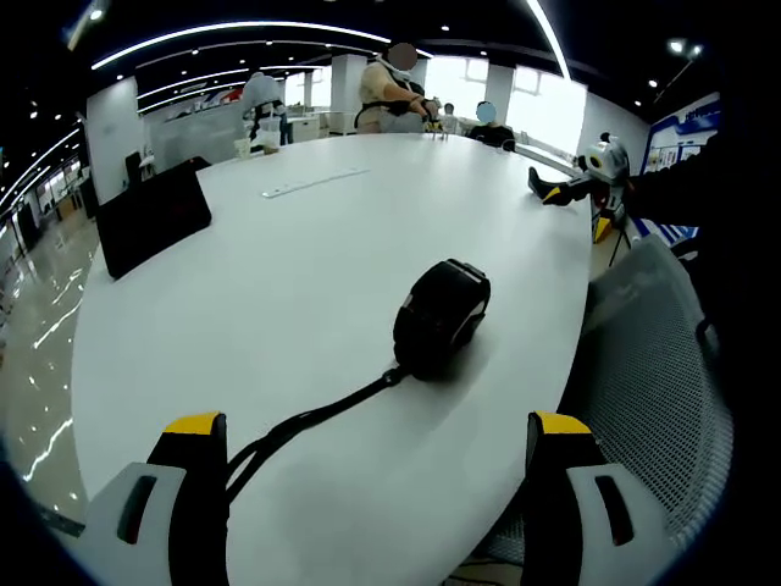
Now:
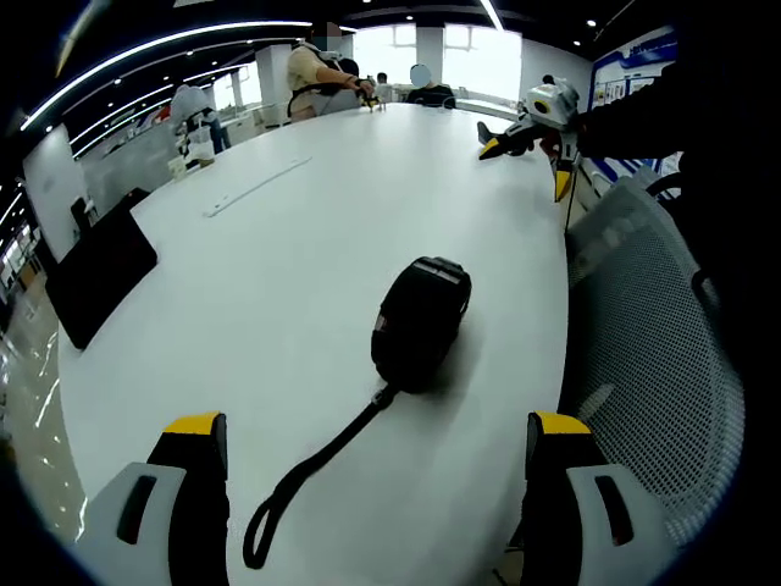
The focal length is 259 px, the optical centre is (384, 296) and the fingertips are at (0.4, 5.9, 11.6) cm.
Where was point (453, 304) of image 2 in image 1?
[473, 299]
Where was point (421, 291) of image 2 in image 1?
[447, 283]
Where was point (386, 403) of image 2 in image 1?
[393, 382]
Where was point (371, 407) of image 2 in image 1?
[379, 382]
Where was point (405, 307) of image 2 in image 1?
[431, 293]
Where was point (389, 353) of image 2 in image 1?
[408, 334]
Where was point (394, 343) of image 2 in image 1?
[414, 326]
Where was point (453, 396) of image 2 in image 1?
[457, 389]
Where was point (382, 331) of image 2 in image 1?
[408, 308]
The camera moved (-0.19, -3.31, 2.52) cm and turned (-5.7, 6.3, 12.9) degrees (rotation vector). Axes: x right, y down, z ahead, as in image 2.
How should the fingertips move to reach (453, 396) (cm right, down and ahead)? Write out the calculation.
Match in image 1: (457, 389)
Lens distortion: small
With the camera's turn undone = (457, 389) rotated by (5.7, -6.3, -12.9) degrees = (441, 345)
Shift in y = 345 - 396 = -51 px
Pixels from centre = 345 - 296 = 49 px
Depth = (focal length * move down - pixels from centre * move ahead) / shift = (259 * (-3.31) - 49 * 2.52) / (-51) = (-857.29 - 123.48) / (-51) = -980.77 / (-51) = 19.2 cm
Right of the camera ≈ 5.6 cm
Down from the camera ≈ 8.0 cm
Offset = (right, down, depth) - fingertips = (5.6, 8.0, 19.2) - (0.4, 5.9, 11.6) = (5.2, 2.1, 7.6) cm
Between the fingers? no
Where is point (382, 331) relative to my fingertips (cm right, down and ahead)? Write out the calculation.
Match in image 1: (408, 308)
Lens distortion: small
With the camera's turn undone = (408, 308) rotated by (5.7, -6.3, -12.9) degrees = (379, 280)
Shift in y = 280 - 331 = -51 px
Pixels from centre = 280 - 296 = -16 px
Depth = (focal length * move down - pixels from centre * move ahead) / shift = (259 * (-3.31) - (-16) * 2.52) / (-51) = (-857.29 - (-40.32)) / (-51) = -816.97 / (-51) = 16.0 cm
Right of the camera = (x - centre x) * depth / focal length = (382 - 384) * 16.0 / 259 = -0.1 cm
Down from the camera = (y - centre y) * depth / focal length = (331 - 296) * 16.0 / 259 = 2.2 cm
Offset = (right, down, depth) - fingertips = (-0.1, 2.2, 16.0) - (0.4, 5.9, 11.6) = (-0.5, -3.7, 4.4) cm
Between the fingers? no
